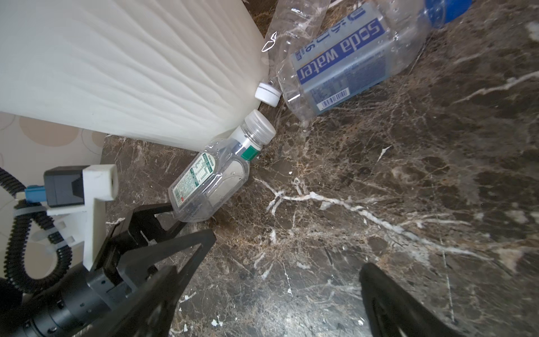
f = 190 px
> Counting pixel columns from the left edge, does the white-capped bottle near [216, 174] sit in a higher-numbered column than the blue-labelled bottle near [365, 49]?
no
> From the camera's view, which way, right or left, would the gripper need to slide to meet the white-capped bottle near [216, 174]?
left
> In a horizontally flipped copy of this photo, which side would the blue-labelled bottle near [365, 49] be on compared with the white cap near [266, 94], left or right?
left
